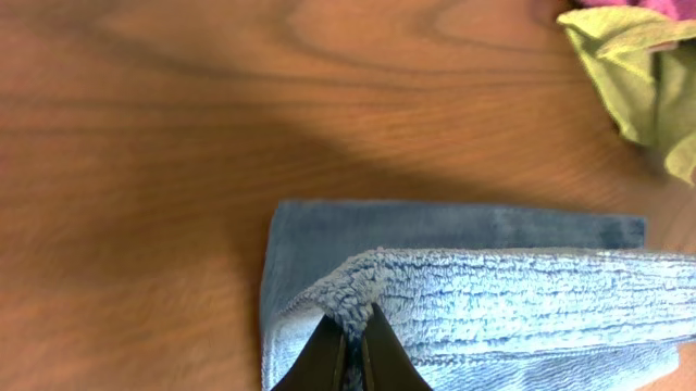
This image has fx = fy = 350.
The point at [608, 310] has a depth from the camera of 6.1 in.
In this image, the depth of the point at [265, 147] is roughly 7.0 in.
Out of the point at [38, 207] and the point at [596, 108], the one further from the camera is the point at [596, 108].
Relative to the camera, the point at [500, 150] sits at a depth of 9.9 in.
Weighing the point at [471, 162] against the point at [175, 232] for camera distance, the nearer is the point at [175, 232].
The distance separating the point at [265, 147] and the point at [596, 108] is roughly 12.2 in.
